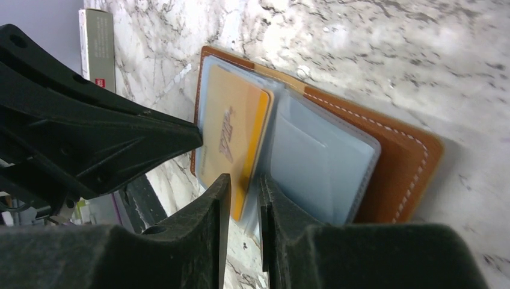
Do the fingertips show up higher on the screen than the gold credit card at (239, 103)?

No.

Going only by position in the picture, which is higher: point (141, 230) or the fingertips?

In the picture, the fingertips appear higher than point (141, 230).

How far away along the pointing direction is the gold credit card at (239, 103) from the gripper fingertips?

Something like 1.2 in.

